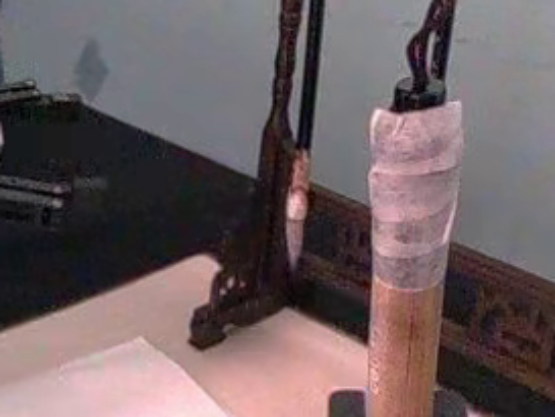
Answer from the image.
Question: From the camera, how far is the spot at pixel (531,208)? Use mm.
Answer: Roughly 578 mm.

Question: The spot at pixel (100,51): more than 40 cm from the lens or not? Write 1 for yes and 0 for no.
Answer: 1

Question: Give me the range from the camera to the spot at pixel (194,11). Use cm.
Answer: Approximately 79.0 cm.

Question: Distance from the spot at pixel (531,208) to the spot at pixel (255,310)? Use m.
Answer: About 0.217 m.

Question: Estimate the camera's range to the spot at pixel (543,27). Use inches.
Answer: About 21.1 in from the camera.

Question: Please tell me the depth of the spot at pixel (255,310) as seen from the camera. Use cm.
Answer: The camera is 53.0 cm from the spot at pixel (255,310).

